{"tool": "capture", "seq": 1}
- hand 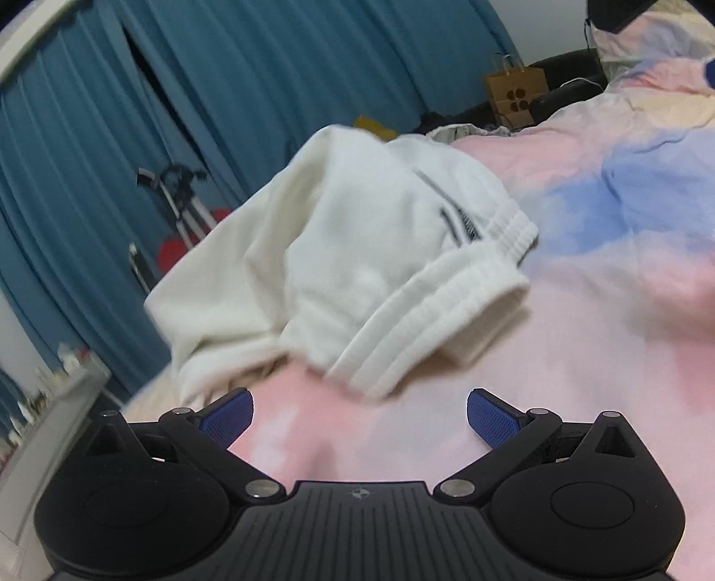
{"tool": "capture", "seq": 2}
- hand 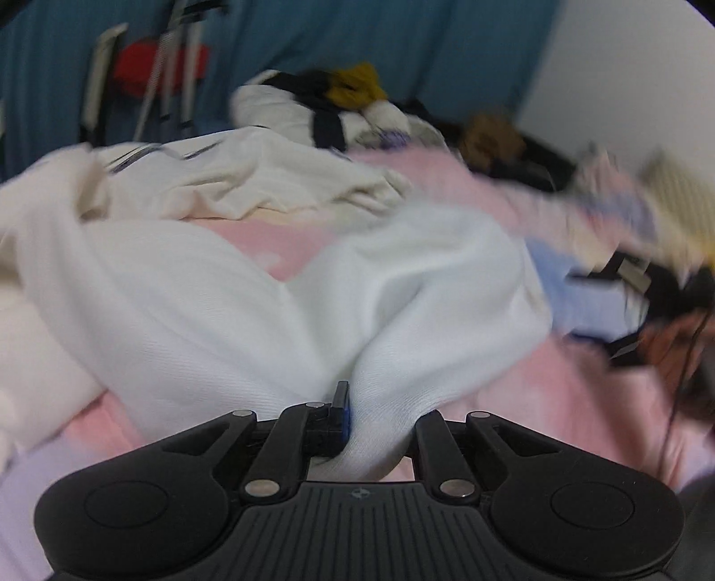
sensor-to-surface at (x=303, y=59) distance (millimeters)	1183
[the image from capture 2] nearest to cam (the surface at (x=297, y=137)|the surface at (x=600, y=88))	surface at (x=297, y=137)
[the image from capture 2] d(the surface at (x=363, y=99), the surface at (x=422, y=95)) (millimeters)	635
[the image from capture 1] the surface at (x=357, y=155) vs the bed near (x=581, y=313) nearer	bed near (x=581, y=313)
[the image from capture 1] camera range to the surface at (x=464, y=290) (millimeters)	193
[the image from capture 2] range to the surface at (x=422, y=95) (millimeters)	1448
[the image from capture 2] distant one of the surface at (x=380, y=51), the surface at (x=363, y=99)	surface at (x=380, y=51)
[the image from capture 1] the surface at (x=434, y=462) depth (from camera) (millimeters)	172
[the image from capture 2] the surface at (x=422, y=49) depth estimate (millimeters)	1260
